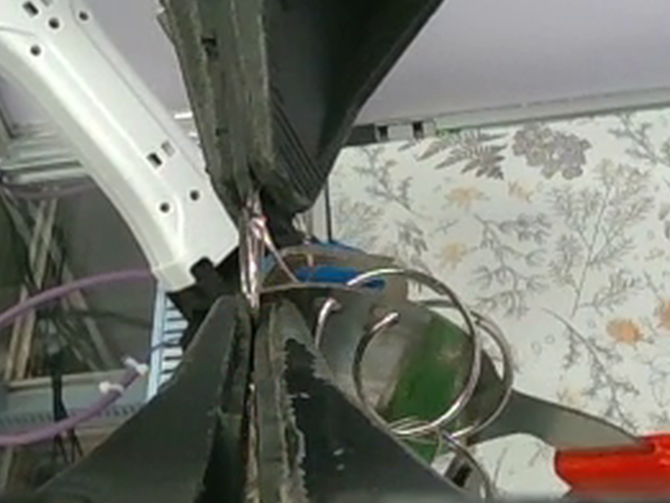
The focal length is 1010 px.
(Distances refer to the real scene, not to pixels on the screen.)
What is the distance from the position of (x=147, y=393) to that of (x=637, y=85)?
50.4 centimetres

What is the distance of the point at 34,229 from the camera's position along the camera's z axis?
2.697 ft

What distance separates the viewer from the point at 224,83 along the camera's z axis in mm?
160

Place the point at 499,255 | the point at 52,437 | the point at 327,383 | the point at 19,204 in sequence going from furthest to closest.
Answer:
the point at 19,204
the point at 499,255
the point at 52,437
the point at 327,383

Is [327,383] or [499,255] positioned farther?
[499,255]

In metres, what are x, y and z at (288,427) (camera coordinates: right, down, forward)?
(-0.004, 0.016, 0.096)

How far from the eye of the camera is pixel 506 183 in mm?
780

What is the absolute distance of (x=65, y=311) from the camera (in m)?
0.751

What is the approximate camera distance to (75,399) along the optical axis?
697mm

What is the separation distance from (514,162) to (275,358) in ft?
2.290

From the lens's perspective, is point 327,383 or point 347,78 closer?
point 327,383

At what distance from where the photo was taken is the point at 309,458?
8.7cm

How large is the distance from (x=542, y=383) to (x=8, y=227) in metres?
0.451

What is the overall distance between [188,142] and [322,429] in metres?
0.475

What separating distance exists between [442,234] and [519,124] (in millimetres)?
140

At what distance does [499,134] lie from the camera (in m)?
0.817

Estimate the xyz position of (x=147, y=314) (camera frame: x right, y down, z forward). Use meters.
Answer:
(-0.139, 0.046, 0.740)

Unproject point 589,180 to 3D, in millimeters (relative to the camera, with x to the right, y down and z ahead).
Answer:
(191, -54, 772)

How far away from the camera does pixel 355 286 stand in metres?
0.152

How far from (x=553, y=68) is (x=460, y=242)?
219mm

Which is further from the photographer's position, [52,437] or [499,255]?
[499,255]

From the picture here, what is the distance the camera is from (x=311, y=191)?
0.161 meters

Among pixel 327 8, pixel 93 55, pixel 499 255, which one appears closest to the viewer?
pixel 327 8
